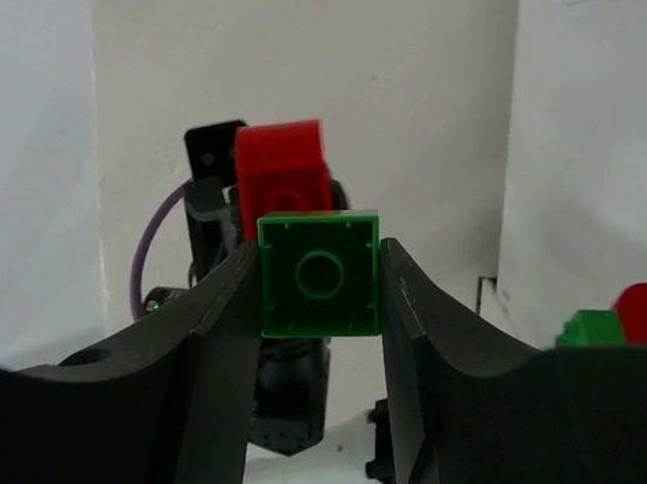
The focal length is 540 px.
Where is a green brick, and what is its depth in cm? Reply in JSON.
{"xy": [320, 256], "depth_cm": 14.0}
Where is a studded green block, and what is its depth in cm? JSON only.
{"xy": [590, 327], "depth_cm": 25.3}
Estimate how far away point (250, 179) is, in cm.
21.4
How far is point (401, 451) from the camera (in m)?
0.098
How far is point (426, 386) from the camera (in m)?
0.069
